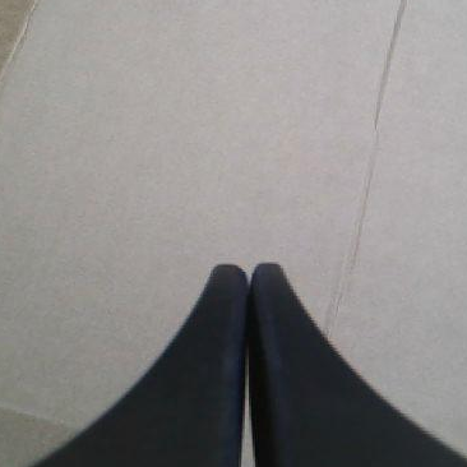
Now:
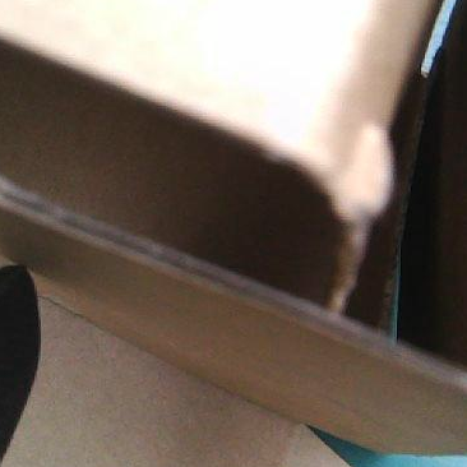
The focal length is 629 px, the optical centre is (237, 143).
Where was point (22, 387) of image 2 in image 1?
on the gripper
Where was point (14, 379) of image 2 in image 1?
on the gripper
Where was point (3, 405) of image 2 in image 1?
on the gripper
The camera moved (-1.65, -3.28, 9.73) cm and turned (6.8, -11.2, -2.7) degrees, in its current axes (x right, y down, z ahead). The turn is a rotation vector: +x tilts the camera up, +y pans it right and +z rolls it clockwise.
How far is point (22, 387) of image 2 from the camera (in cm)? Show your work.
Same point in image 1: it moves with the camera, so can't triangulate
Depth ~ 11.4 cm
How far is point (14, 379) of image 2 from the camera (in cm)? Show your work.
Same point in image 1: it moves with the camera, so can't triangulate
Depth ~ 11.0 cm
